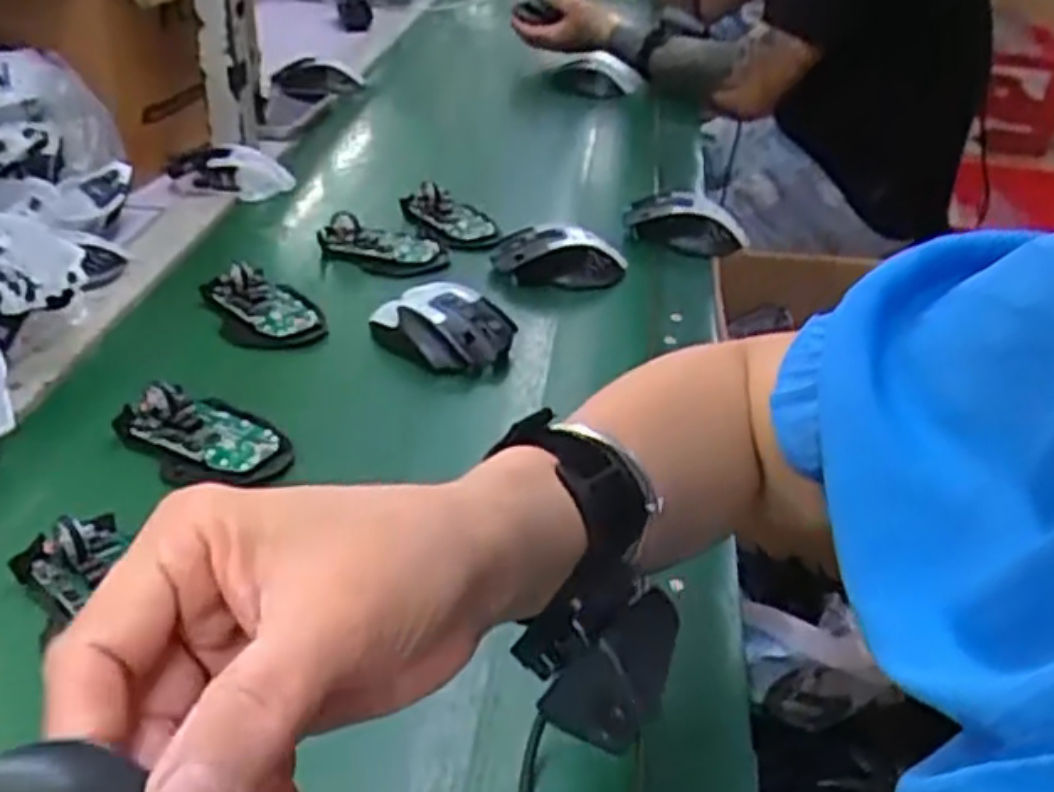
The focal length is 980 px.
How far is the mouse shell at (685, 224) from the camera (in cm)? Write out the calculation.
Endpoints: (629, 206), (748, 244)
True span: about 11.4 cm
Apparent span = sqrt((748 - 629)^2 + (244 - 206)^2) = 125 px
Depth = focal length * true span / apparent span = 980 * 11.4 / 125 = 89.4 cm
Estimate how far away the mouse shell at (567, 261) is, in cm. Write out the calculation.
Endpoints: (491, 254), (627, 264)
True span: about 11.4 cm
Apparent span = sqrt((627 - 491)^2 + (264 - 254)^2) = 136 px
Depth = focal length * true span / apparent span = 980 * 11.4 / 136 = 82.1 cm
